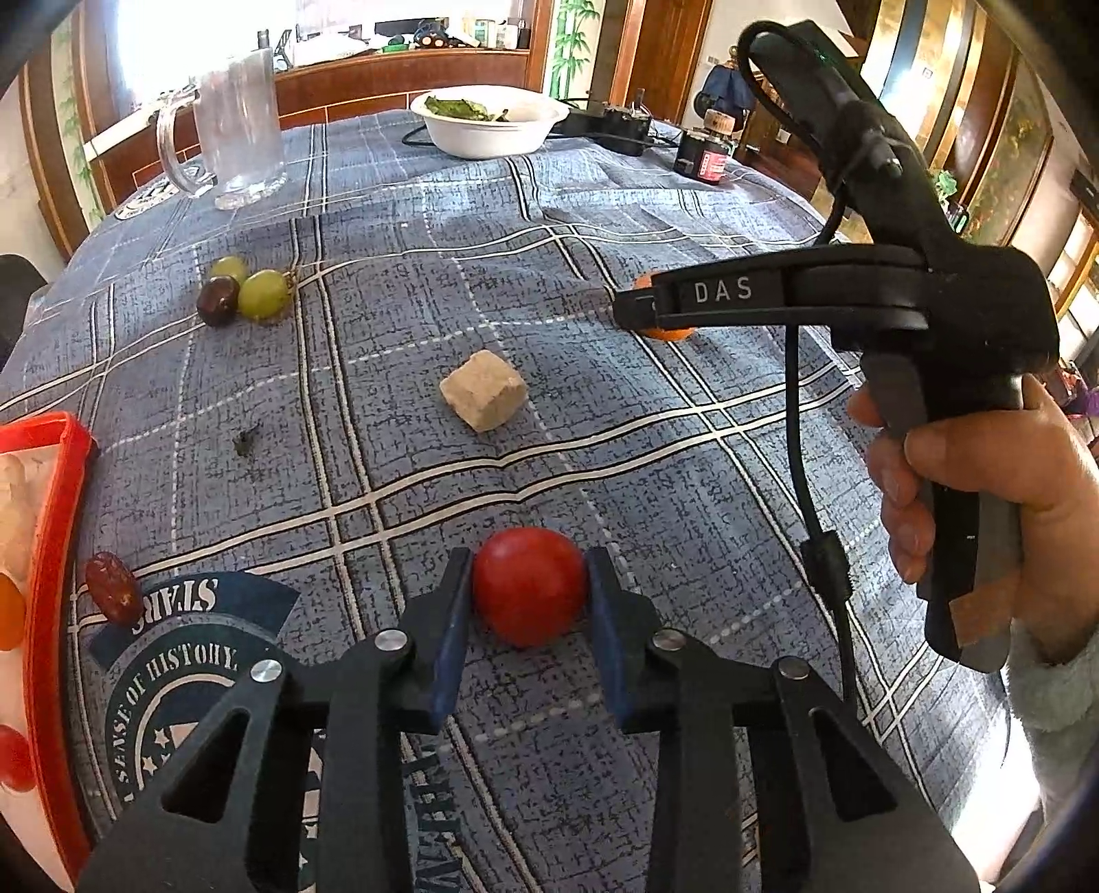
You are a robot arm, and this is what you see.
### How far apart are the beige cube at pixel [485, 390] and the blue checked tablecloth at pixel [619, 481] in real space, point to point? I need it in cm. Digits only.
5.8

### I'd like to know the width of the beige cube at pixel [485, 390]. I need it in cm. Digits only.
2.6

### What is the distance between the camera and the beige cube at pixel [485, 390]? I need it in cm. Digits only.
14.7

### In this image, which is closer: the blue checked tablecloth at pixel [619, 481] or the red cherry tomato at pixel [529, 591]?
red cherry tomato

